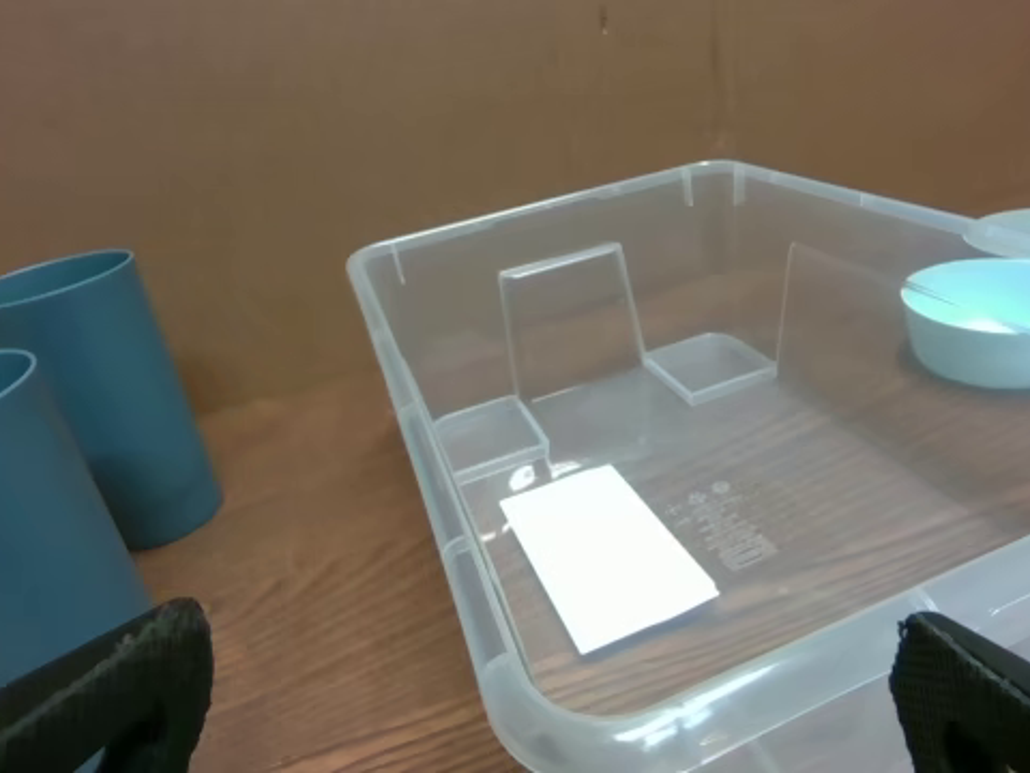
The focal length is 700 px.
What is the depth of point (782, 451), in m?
0.404
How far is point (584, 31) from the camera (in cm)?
54.6
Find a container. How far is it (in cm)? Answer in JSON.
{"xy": [644, 325], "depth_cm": 51.2}
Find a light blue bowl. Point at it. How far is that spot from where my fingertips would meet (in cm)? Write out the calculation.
Where the fingertips would meet: at (551, 635), depth ≈ 9.5 cm
Light blue bowl: at (1007, 314), depth ≈ 32.2 cm
Forward = object depth - fingertip depth = 32.2 - 9.5 = 22.7 cm
Right of the fingertips ≈ 21.0 cm
Down from the fingertips ≈ -6.8 cm
Total distance = √(forward² + right² + down²) = √(22.7² + 21.0² + (-6.8)²) = 31.7 cm
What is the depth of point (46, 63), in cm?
44.9
